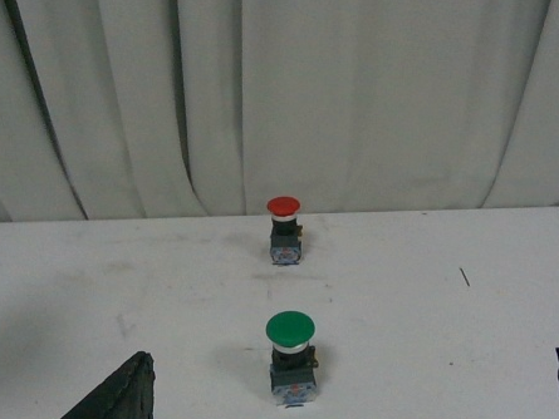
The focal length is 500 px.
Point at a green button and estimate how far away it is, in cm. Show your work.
Pixel: (290, 329)
Edge pixels: (266, 329), (314, 329)
Span in the image = 314 - 266 = 48 px
Physical span ~ 3.8 cm
Depth = focal length * physical span / span in the image = 500 * 3.8 / 48 = 39.6 cm
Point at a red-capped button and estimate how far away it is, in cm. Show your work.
Pixel: (285, 205)
Edge pixels: (268, 206), (299, 206)
Span in the image = 299 - 268 = 31 px
Physical span ~ 3.7 cm
Depth = focal length * physical span / span in the image = 500 * 3.7 / 31 = 59.7 cm
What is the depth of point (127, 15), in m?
0.54
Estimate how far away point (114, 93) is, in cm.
60.0
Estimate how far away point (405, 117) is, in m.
0.62
